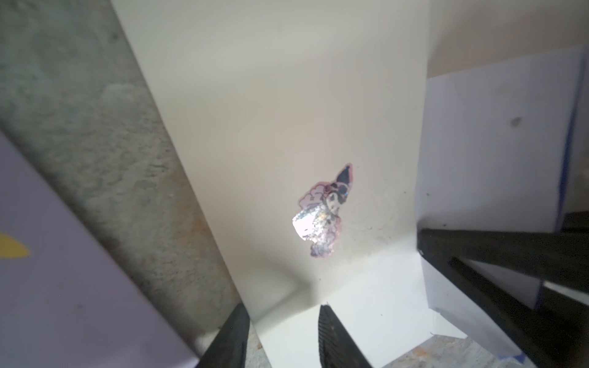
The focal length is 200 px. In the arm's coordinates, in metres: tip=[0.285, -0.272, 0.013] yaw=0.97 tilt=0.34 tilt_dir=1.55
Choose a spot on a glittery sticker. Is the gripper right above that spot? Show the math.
Glittery sticker: pixel (323, 212)
Where the gripper would land: (279, 305)
Error right in the picture ≈ 0.019 m
Error up in the picture ≈ 0.043 m
Picture right, in the arm's axes = (cos(yaw), sin(yaw)) = (cos(0.97), sin(0.97)) = (0.565, 0.825)
Picture up, in the arm's axes = (-sin(yaw), cos(yaw)) = (-0.825, 0.565)
Move = error right · picture right + error up · picture up = 0.019 · (0.565, 0.825) + 0.043 · (-0.825, 0.565) = (-0.025, 0.040) m
Goal = tip + move = (0.285, -0.272) + (-0.025, 0.040) = (0.260, -0.232) m
Distance to move = √((-0.025)² + 0.040²) = 0.047 m
Lined up (within 0.02 m)? 0.047 ≥ 0.02, so no
